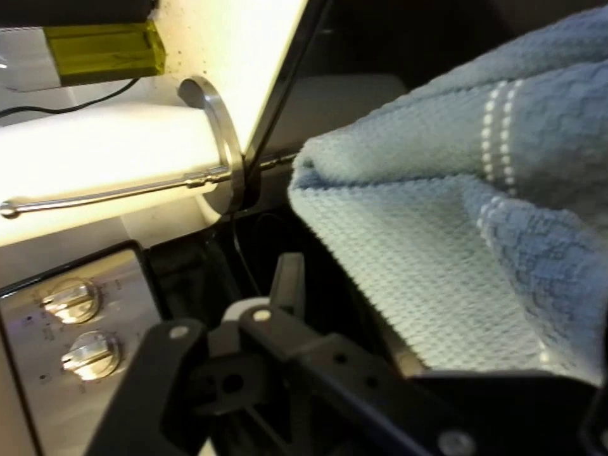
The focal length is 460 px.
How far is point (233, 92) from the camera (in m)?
0.482
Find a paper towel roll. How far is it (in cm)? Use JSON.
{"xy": [116, 146], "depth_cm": 47.5}
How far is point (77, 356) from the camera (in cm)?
49.9
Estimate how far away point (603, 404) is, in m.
0.078
